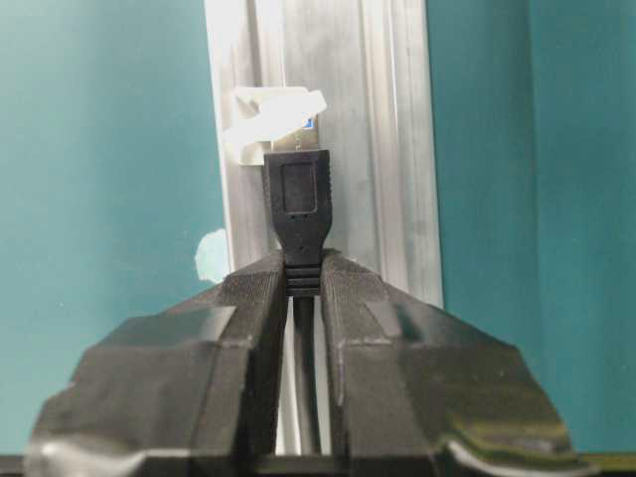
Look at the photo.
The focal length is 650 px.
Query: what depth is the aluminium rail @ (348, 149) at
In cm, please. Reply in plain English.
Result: It's about 17.8 cm away.
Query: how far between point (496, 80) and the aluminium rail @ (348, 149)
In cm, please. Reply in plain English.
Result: They're about 6.0 cm apart.
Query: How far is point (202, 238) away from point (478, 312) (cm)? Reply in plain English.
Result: Roughly 9.2 cm in a straight line.
